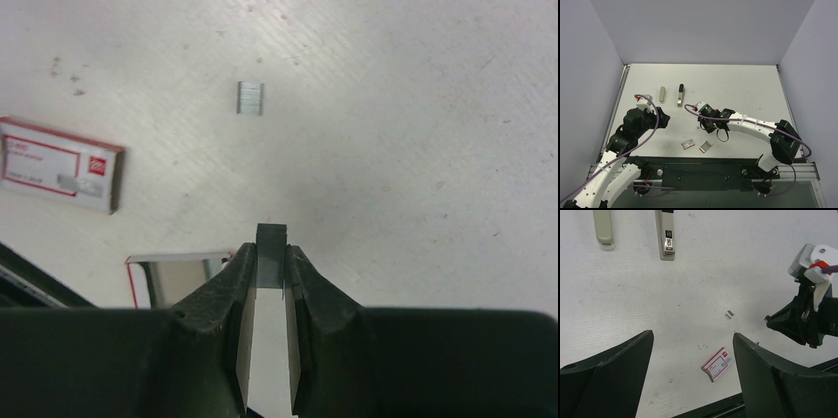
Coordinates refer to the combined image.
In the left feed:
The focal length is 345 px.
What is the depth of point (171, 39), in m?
0.18
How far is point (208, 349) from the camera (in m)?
0.05
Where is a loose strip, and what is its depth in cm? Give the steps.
Location: (250, 98)
Opposite edges: (248, 114), (251, 82)
Apparent size = sqrt((251 - 248)^2 + (114 - 82)^2) = 32 px
Actual size ≈ 1.7 cm
Depth = focal length * actual size / apparent size = 345 * 1.7 / 32 = 18.3 cm
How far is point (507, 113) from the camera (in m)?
0.20
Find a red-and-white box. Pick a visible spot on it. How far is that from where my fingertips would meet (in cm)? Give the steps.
Where the fingertips would meet: at (271, 251), depth ≈ 14.9 cm
Red-and-white box: at (61, 165), depth ≈ 19.1 cm
Ahead = object depth - fingertip depth = 19.1 - 14.9 = 4.2 cm
Right of the fingertips ≈ -11.8 cm
Down from the fingertips ≈ -4.2 cm
Total distance = sqrt(ahead^2 + right^2 + down^2) = sqrt(4.2^2 + (-11.8)^2 + (-4.2)^2) = 13.2 cm
